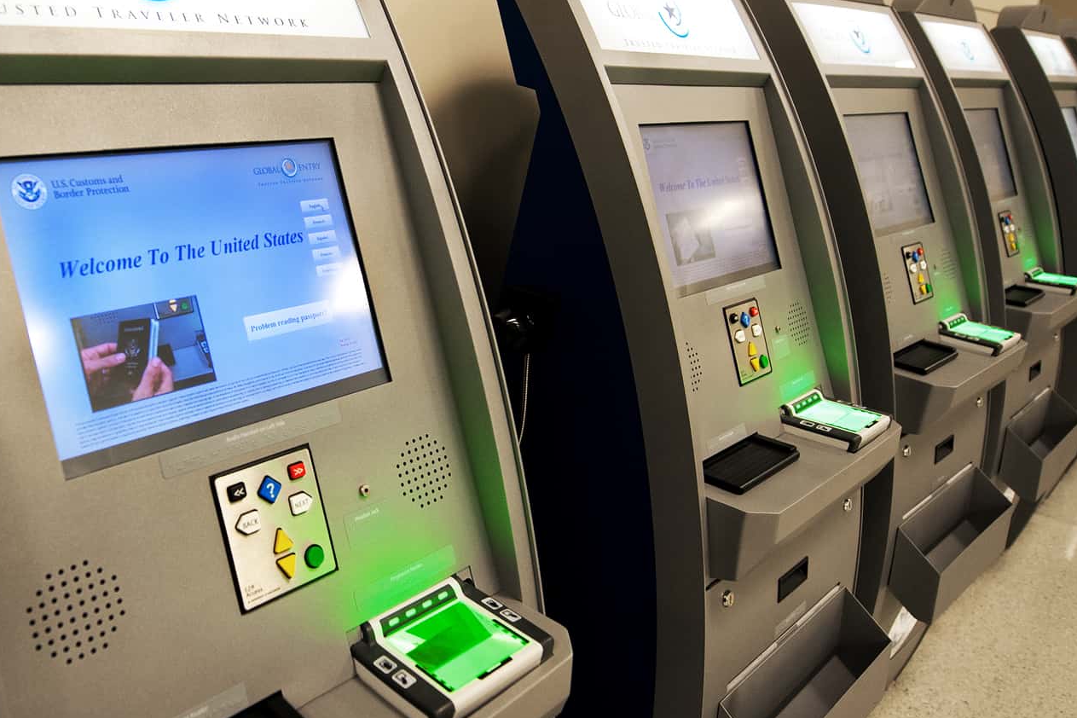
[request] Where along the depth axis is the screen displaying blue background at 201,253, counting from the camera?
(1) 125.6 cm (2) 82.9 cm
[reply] (2) 82.9 cm
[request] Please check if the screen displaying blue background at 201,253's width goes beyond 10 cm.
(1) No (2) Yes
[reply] (2) Yes
